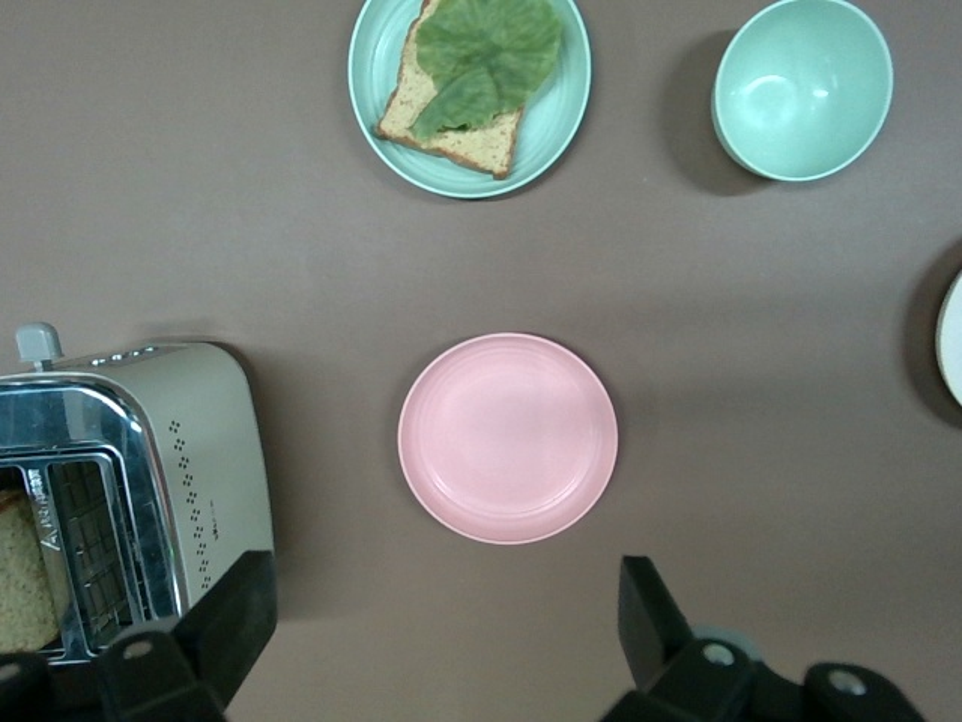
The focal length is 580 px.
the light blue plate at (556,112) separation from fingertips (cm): 44
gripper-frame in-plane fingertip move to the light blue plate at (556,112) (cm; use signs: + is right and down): [+7, -25]
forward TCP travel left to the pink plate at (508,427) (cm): 38
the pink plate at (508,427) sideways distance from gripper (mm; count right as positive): +31
